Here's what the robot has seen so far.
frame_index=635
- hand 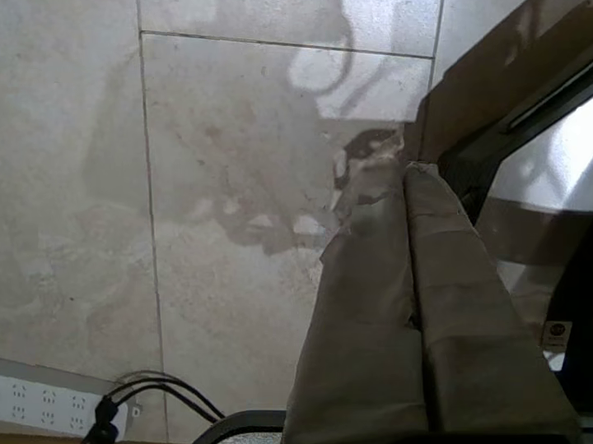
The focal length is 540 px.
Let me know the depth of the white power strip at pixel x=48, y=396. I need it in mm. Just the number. 837
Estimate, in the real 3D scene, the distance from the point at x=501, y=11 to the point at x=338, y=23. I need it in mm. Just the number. 181
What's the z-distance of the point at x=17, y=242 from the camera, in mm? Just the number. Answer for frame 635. 755
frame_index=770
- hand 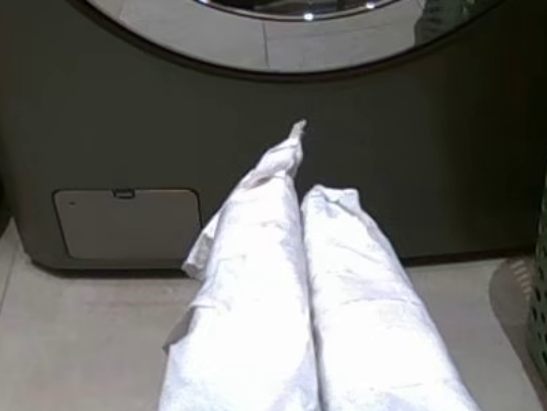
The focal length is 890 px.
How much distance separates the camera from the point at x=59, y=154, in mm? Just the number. 924
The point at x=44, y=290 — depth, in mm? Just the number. 1049
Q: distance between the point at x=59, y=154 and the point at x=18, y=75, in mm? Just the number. 101
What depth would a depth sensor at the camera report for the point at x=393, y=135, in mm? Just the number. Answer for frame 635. 634
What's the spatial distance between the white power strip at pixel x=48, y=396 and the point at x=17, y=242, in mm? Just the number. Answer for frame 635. 246
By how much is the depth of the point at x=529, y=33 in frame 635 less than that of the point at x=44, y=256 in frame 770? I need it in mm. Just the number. 472
